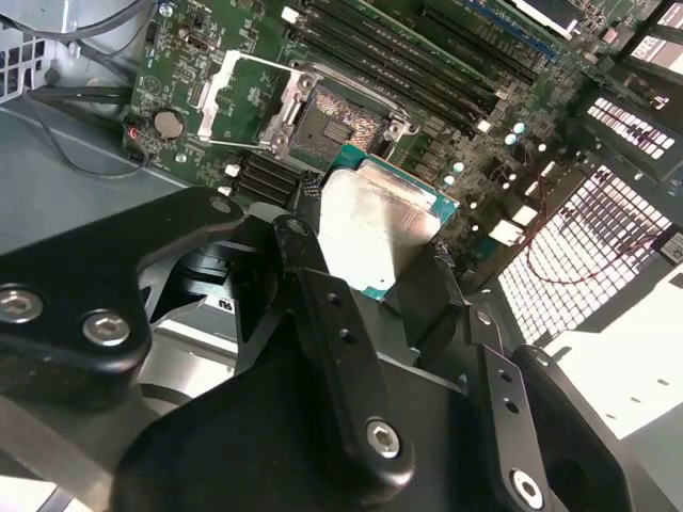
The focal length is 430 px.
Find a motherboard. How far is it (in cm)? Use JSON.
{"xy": [456, 91], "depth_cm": 29.1}
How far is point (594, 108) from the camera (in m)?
0.282
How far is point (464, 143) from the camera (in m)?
0.315
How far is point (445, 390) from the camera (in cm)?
8.7
